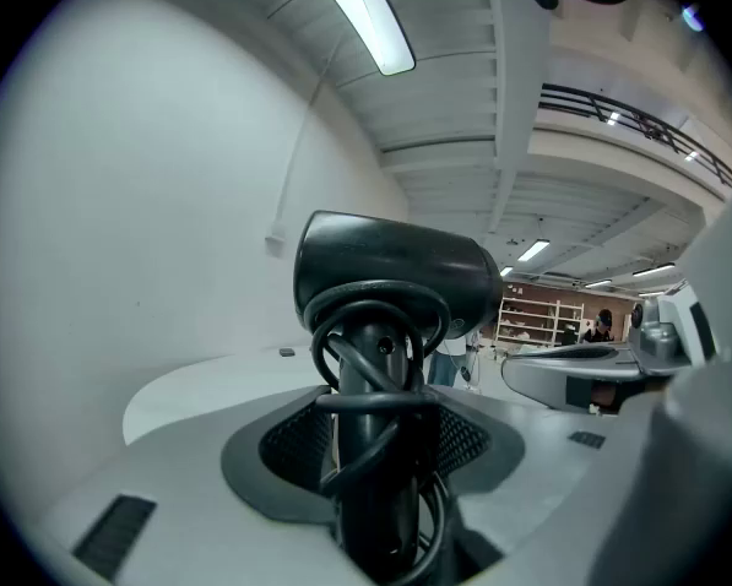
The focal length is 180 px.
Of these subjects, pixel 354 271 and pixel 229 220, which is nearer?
pixel 354 271

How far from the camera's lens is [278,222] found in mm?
809

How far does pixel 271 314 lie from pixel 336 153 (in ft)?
3.757

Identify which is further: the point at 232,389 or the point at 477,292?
the point at 232,389

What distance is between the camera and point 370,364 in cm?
9.1

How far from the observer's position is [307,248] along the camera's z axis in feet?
0.325

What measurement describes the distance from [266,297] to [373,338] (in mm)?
898

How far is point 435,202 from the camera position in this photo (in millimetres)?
2427

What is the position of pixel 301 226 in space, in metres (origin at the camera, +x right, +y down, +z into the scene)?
(-0.364, -0.374, 0.980)

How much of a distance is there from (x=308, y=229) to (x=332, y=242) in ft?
0.055

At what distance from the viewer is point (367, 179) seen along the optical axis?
1507 mm

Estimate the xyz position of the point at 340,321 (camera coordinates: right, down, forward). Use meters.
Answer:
(-0.014, 0.016, 0.099)

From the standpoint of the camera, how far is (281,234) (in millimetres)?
852

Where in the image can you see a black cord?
[379, 342]

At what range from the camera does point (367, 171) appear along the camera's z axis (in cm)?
148.3

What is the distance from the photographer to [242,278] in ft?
2.405

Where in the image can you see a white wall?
(144, 227)

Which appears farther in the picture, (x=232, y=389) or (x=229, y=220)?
(x=229, y=220)

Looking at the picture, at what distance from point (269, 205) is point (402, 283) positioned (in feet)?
3.107
